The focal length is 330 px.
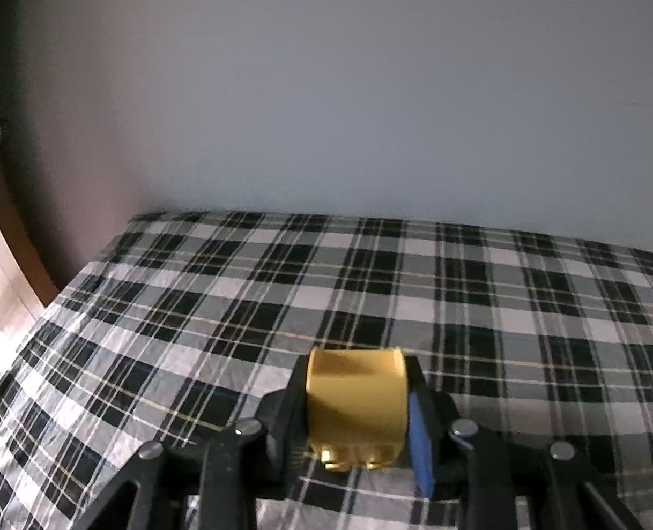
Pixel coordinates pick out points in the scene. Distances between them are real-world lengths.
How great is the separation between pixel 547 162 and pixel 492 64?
9.6 centimetres

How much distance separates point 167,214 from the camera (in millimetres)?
363

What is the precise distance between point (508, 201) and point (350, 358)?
0.228m

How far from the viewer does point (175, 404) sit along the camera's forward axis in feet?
0.534

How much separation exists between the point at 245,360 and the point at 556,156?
28.5 centimetres

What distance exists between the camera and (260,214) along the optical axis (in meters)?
0.331

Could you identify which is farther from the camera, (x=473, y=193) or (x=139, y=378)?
(x=473, y=193)

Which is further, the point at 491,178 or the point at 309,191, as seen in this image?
the point at 309,191

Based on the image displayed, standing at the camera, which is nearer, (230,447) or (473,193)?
(230,447)

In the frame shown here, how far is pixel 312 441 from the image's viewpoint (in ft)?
0.337

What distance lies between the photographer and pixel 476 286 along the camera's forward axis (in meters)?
0.214

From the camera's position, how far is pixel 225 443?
6.9 centimetres

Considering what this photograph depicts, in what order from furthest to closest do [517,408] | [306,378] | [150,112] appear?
1. [150,112]
2. [517,408]
3. [306,378]

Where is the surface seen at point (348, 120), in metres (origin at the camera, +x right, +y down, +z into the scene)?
(0.017, -0.122, 0.257)

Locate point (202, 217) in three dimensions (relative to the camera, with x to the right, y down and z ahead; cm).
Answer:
(-13.6, -5.2, 34.2)

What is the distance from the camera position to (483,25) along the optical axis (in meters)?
0.176

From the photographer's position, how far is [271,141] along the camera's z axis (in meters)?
0.288

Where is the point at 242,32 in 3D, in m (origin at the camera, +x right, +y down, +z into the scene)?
(-0.078, -0.203, 0.230)

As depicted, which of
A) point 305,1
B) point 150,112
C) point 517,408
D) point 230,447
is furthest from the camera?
point 150,112

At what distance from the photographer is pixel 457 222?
0.282 metres

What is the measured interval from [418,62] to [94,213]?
0.488 m

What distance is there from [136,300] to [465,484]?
0.268 m

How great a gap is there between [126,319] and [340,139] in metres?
0.231
